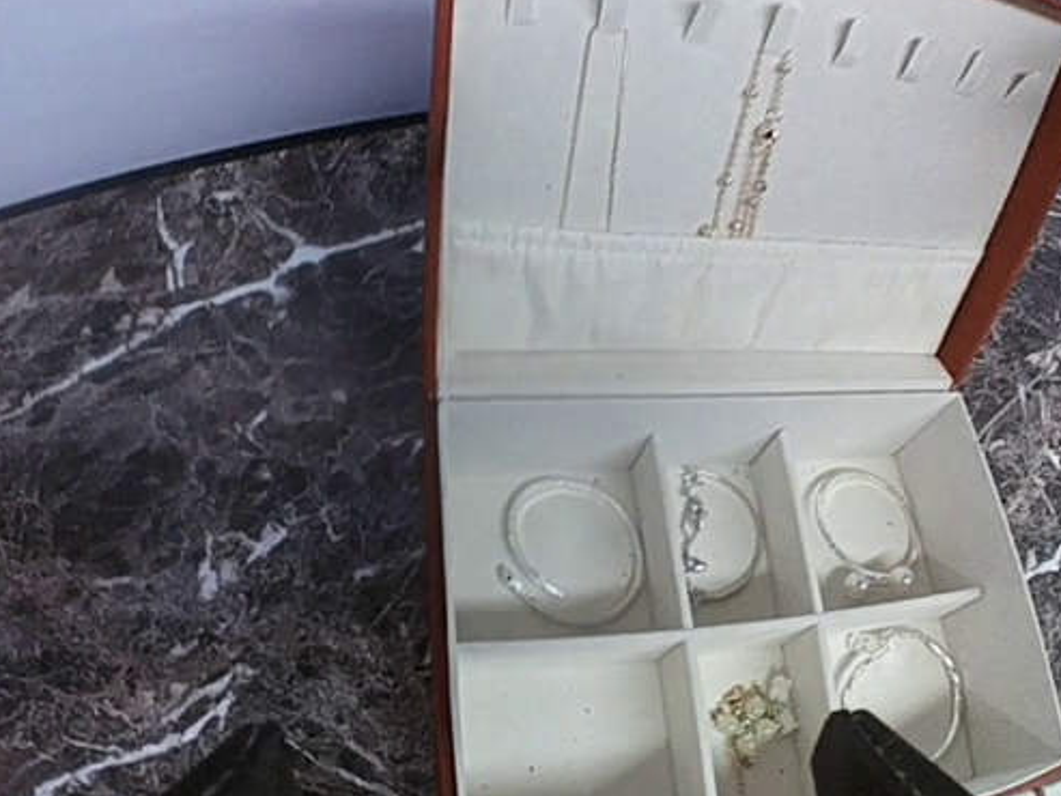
- The mixed jewelry seen at (524, 579) width?
A. 1 centimeter
B. 3 centimeters
C. 11 centimeters
D. 6 centimeters
- D.
- For this image, determine the depth of the lid seen at (754, 143).
A. 22 centimeters
B. 8 centimeters
C. 5 centimeters
D. 14 centimeters
- A.
- Distance from the lid seen at (754, 143) to the mixed jewelry seen at (524, 579)?
A. 18 centimeters
B. 36 centimeters
- A.
